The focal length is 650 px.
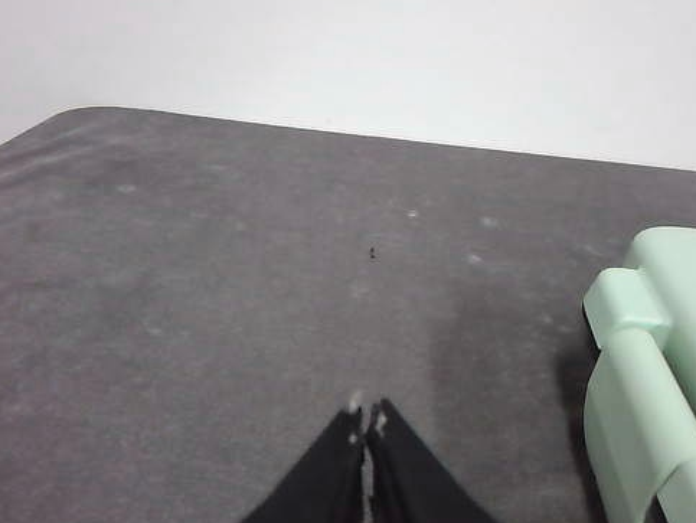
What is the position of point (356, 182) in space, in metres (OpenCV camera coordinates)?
(0.008, -0.072, 0.593)

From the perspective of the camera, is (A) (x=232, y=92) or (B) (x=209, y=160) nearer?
(B) (x=209, y=160)

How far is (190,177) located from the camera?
57.5 centimetres

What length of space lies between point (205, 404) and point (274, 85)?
0.453 m

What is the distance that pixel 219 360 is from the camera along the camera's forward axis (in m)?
0.355

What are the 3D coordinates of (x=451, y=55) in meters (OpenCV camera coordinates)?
(0.106, -0.210, 0.665)

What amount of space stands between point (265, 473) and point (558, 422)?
0.149 metres

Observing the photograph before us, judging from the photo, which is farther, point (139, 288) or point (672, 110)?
point (672, 110)

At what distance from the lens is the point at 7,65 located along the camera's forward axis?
71.4 centimetres

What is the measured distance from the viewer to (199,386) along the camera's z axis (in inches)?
13.19

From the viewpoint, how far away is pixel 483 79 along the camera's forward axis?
0.675 meters

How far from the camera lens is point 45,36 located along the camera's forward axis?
27.36 inches

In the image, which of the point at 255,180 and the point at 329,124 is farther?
the point at 329,124

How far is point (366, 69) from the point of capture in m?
0.681

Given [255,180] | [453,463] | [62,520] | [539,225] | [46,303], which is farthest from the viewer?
[255,180]

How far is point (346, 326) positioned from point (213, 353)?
0.079m

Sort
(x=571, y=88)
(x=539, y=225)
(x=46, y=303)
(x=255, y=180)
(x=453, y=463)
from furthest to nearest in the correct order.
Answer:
(x=571, y=88) → (x=255, y=180) → (x=539, y=225) → (x=46, y=303) → (x=453, y=463)

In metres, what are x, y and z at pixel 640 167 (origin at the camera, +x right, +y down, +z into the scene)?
(0.312, -0.100, 0.692)

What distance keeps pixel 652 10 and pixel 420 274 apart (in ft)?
1.284

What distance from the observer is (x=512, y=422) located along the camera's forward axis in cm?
32.7

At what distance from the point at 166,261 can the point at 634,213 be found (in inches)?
15.81

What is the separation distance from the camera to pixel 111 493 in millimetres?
274

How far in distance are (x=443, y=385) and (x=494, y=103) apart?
42.2 centimetres
